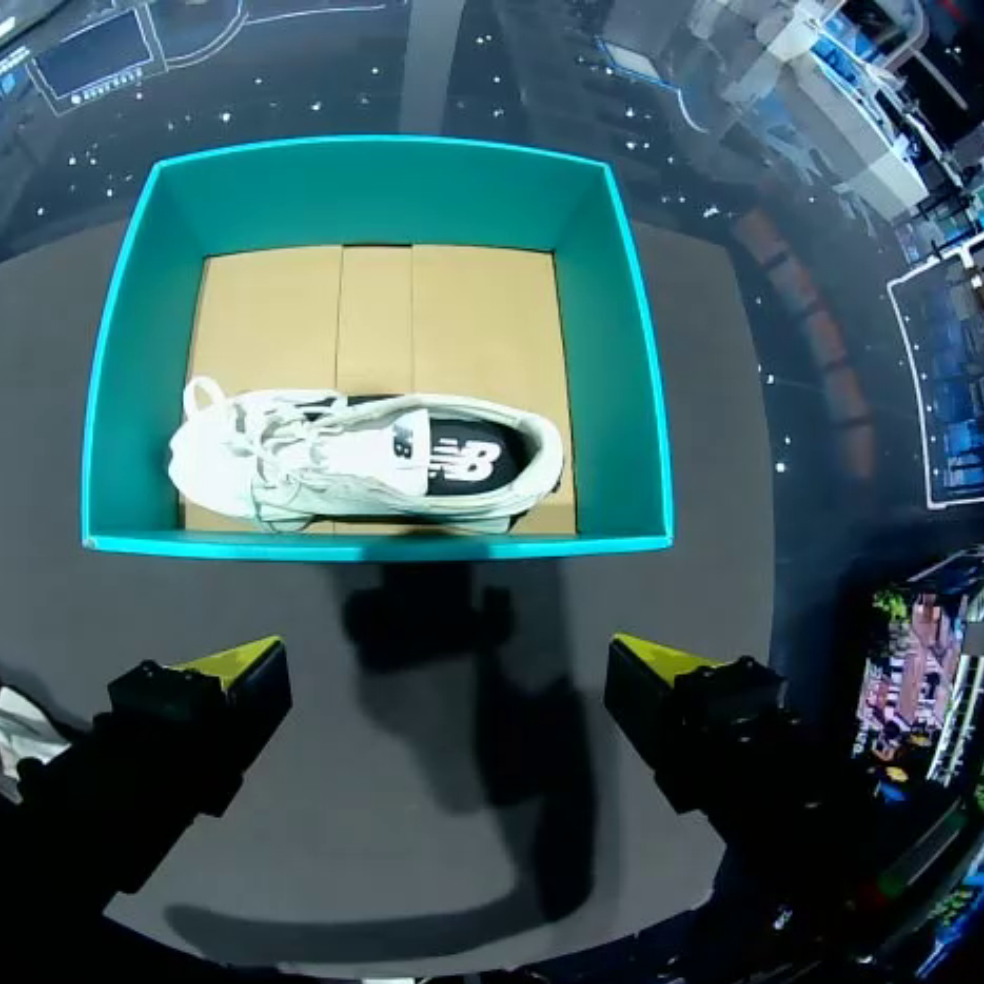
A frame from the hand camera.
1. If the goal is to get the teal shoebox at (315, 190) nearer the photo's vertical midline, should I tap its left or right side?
left
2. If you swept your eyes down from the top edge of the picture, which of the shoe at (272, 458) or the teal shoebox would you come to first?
the teal shoebox
